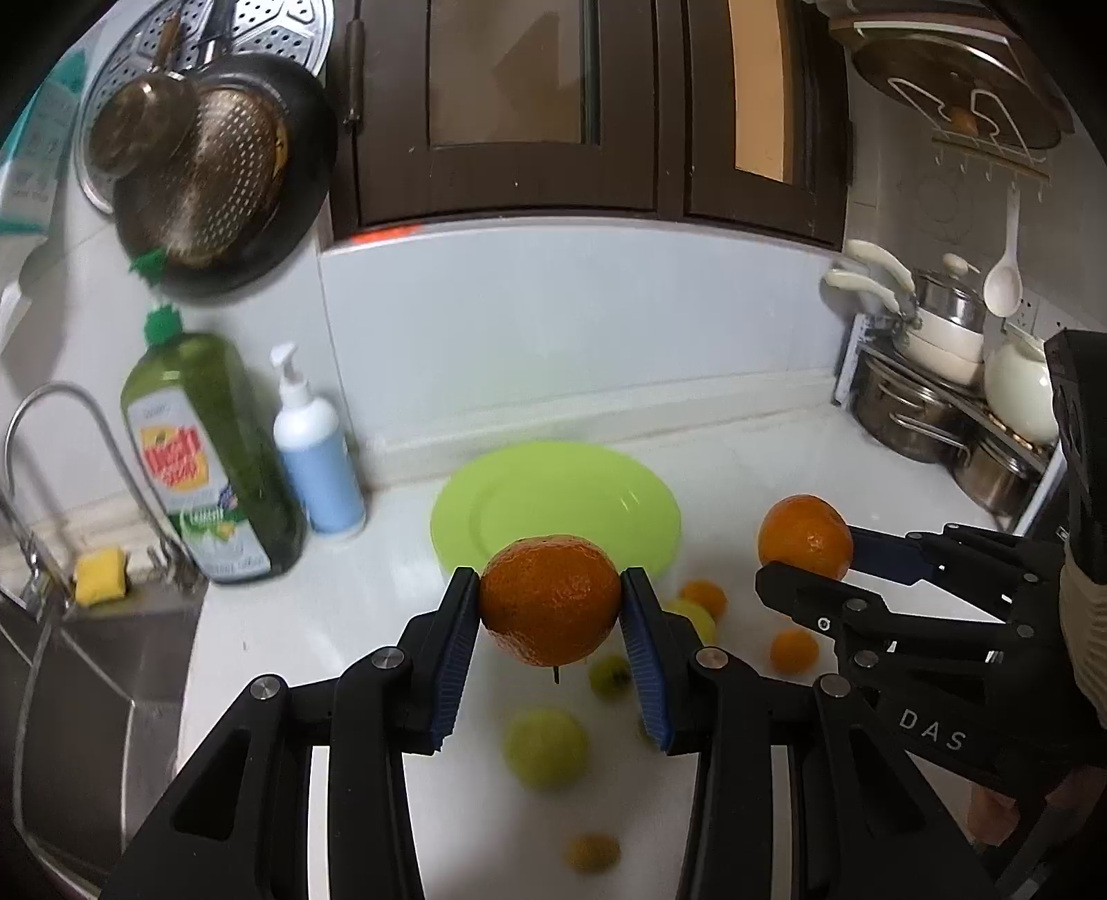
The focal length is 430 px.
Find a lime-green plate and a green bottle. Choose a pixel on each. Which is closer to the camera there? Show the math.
Lime-green plate: pixel (589, 491), depth ≈ 41.9 cm
Green bottle: pixel (205, 451), depth ≈ 23.9 cm
Comparison: 23.9 < 41.9
Closer: green bottle
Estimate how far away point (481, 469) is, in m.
0.43
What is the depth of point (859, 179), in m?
0.44
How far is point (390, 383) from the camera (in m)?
0.40
